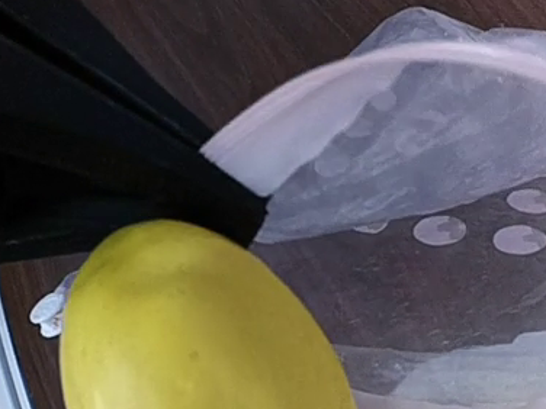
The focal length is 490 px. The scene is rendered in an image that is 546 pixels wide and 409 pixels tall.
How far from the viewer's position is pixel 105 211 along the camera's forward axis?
0.330 feet

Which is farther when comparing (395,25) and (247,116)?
(395,25)

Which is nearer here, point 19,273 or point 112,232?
point 112,232

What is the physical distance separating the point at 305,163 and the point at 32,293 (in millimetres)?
354

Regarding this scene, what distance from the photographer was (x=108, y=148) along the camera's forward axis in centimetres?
8.0

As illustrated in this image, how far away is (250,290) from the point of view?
0.081 metres

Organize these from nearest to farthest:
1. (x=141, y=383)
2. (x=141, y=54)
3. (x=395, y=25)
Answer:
(x=141, y=383) → (x=395, y=25) → (x=141, y=54)

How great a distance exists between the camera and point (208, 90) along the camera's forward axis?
40.2cm

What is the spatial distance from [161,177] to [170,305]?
0.98 inches

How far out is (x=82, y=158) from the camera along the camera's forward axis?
8.1 centimetres

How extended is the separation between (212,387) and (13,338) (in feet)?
1.221

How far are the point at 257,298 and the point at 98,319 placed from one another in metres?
0.027

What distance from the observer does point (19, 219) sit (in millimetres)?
101

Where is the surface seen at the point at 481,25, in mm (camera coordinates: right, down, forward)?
(172, -149, 366)

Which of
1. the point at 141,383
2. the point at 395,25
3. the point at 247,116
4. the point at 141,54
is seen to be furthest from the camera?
the point at 141,54

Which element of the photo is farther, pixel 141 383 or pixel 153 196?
pixel 153 196

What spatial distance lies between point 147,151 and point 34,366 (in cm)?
34.5

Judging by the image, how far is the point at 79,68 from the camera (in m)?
0.084

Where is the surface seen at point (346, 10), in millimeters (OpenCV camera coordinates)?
(64, -167, 400)

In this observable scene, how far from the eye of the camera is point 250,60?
15.88 inches

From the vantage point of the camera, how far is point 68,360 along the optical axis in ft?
0.249

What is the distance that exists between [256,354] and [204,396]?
0.011 m

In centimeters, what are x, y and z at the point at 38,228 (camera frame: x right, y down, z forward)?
(-5.1, 0.5, 9.9)
